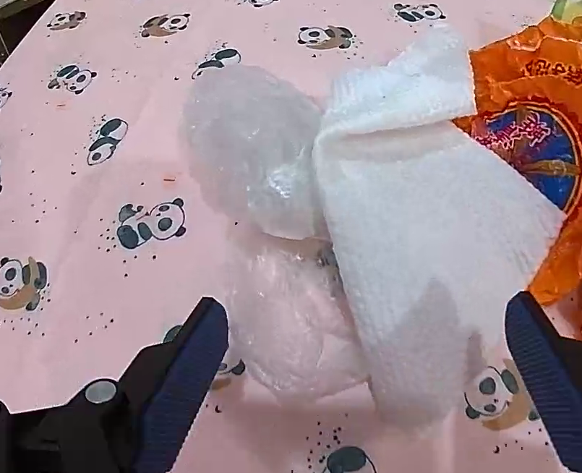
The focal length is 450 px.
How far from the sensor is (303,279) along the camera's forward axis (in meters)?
0.181

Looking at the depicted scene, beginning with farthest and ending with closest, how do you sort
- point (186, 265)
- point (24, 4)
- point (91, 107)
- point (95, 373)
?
point (24, 4)
point (91, 107)
point (186, 265)
point (95, 373)

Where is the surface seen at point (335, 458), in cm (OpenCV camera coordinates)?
(1.3, 8.0, 14.6)

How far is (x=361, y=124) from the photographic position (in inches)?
6.10

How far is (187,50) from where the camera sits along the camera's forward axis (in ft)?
0.869

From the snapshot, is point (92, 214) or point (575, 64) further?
point (92, 214)

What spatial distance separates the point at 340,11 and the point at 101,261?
0.224m

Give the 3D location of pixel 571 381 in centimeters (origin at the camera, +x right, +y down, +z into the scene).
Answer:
(5.3, 3.0, 7.1)

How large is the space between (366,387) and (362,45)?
20.4 cm

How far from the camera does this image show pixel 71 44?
28.3cm

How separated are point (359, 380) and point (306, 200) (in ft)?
0.227

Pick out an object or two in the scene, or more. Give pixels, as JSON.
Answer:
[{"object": "clear bubble wrap", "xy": [247, 144]}, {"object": "white paper towel", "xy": [421, 202]}]

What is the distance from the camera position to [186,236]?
0.644 feet

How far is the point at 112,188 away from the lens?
0.213 meters

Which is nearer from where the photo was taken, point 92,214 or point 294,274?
point 294,274

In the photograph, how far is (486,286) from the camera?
0.164 metres

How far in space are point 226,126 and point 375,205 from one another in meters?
0.062

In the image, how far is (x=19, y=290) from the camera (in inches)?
7.31
